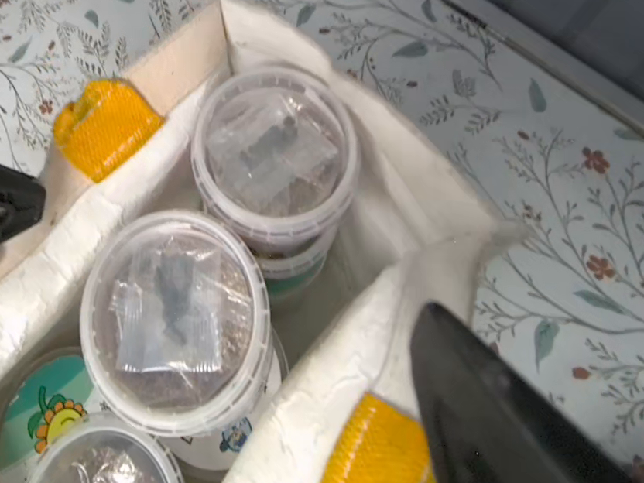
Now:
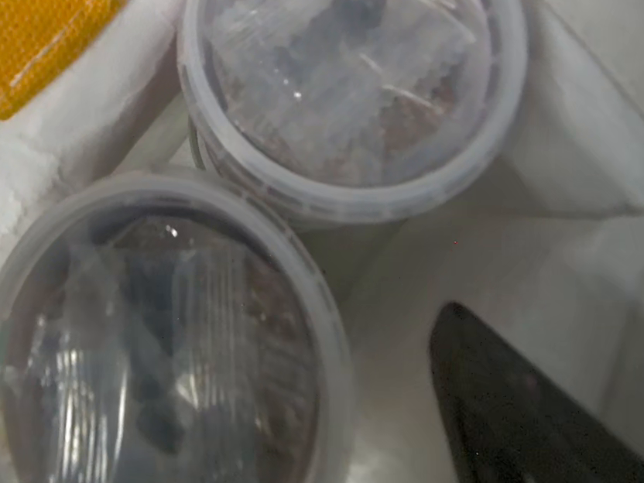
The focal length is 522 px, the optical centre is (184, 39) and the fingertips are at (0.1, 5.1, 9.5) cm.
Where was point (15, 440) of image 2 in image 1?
[103, 341]
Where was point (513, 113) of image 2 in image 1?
[350, 185]
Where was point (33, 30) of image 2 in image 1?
[120, 134]
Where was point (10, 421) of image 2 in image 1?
[100, 333]
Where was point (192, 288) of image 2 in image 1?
[193, 269]
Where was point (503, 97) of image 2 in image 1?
[345, 178]
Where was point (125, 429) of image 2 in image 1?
[159, 334]
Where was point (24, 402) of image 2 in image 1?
[108, 323]
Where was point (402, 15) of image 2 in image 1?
[304, 139]
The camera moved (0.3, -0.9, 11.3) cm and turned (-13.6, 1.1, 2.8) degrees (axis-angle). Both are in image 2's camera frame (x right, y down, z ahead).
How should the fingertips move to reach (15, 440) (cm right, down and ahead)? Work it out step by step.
Match in image 1: (103, 341)
Lens distortion: small
Without the rotation = (103, 341) rotated by (13.6, -1.1, -2.8) degrees = (112, 197)
Disparity in y = 197 - 440 = -243 px
Pixels from centre = 197 - 39 = 158 px
Depth = (focal length * move down - pixels from centre * move ahead) / disparity = (522 * (-0.9) - 158 * 11.3) / (-243) = (-469.8 - 1785.4) / (-243) = -2255.2 / (-243) = 9.3 cm
Right of the camera ~ -3.0 cm
Down from the camera ~ 6.7 cm
From the fingertips = (right, down, depth) - fingertips = (-3.0, 6.7, 9.3) - (0.1, 5.1, 9.5) = (-3.1, 1.6, -0.2) cm
Between the fingers? maybe
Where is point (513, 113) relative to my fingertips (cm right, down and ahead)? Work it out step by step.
Match in image 1: (350, 185)
Lens distortion: small
Without the rotation = (350, 185) rotated by (13.6, -1.1, -2.8) degrees = (337, 49)
Disparity in x = 337 - 513 = -176 px
Pixels from centre = 337 - 184 = 153 px
Depth = (focal length * move right - pixels from centre * move ahead) / disparity = (522 * 0.3 - 153 * 11.3) / (-176) = (156.6 - 1728.9) / (-176) = -1572.3 / (-176) = 8.9 cm
Right of the camera = (x - centre x) * depth / focal length = (513 - 184) * 8.9 / 522 = 5.6 cm
Down from the camera = (y - centre y) * depth / focal length = (113 - 39) * 8.9 / 522 = 1.3 cm
From the fingertips = (right, down, depth) - fingertips = (5.6, 1.3, 8.9) - (0.1, 5.1, 9.5) = (5.5, -3.8, -0.6) cm
Between the fingers? no
